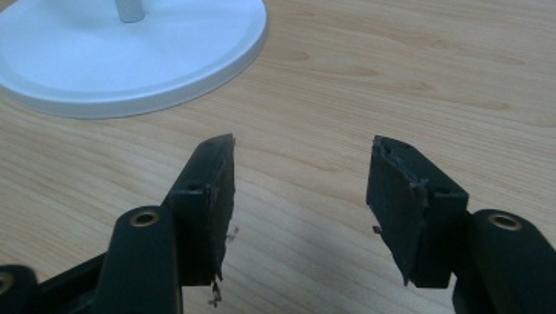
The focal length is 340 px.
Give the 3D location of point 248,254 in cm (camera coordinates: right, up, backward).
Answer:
(-1.3, -4.2, -14.6)

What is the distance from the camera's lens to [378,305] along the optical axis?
0.13 m

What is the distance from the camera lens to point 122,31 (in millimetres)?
243

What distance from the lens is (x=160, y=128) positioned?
19.3 centimetres

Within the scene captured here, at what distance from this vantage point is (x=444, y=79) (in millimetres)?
230

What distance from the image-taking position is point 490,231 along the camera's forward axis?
65 millimetres

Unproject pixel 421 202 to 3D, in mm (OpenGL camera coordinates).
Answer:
(31, -10, -74)

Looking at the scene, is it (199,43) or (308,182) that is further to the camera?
(199,43)

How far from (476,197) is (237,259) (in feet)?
0.40

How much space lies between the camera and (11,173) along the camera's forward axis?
16.8 centimetres

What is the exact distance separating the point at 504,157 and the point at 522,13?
0.633ft

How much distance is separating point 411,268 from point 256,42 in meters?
0.20

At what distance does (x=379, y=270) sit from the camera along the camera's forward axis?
0.469 feet

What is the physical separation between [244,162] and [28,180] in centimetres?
11.0

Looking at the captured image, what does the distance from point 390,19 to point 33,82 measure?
27.0 cm

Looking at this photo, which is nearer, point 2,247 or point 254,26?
point 2,247

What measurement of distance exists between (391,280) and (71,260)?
0.14m

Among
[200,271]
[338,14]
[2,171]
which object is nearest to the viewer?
[200,271]

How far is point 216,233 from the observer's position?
0.08 meters

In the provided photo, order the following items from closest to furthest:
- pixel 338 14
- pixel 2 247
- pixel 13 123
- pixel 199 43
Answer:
1. pixel 2 247
2. pixel 13 123
3. pixel 199 43
4. pixel 338 14

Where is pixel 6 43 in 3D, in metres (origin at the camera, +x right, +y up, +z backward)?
(-0.192, 0.080, -0.228)

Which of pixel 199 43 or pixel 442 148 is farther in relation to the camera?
pixel 199 43

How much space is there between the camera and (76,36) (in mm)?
238
